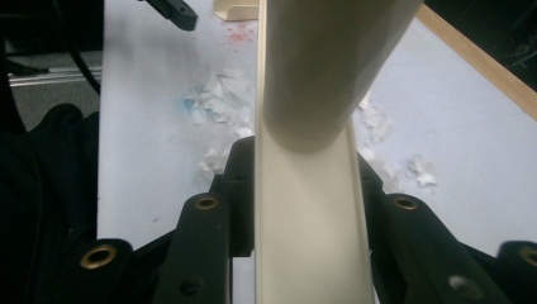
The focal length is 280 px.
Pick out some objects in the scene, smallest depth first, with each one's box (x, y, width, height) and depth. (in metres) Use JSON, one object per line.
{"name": "crumpled white paper scrap", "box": [407, 155, 30, 31], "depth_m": 0.274}
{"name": "crumpled white paper scrap", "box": [185, 68, 70, 56], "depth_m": 0.301}
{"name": "crumpled white paper scrap", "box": [362, 104, 31, 39], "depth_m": 0.311}

